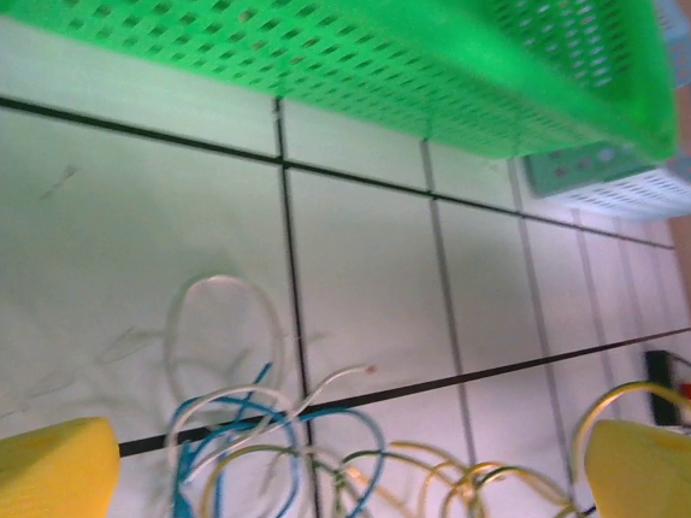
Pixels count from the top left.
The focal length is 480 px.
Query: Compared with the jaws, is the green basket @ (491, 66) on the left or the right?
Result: right
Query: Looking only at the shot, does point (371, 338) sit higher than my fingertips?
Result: yes
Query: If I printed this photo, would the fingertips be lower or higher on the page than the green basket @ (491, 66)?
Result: lower
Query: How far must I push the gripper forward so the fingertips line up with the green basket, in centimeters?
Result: 7.0
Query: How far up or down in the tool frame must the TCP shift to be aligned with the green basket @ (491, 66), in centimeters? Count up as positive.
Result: 6.4
